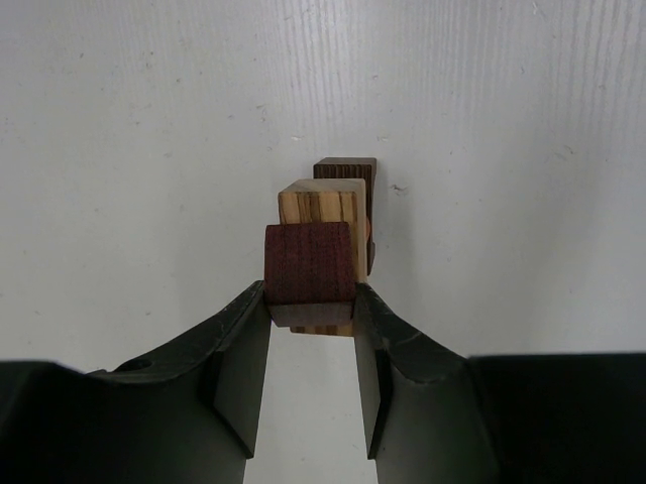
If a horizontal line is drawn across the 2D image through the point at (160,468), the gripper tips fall above it.
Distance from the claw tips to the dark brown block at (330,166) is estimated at 2.9 in.
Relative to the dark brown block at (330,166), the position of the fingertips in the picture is lower.
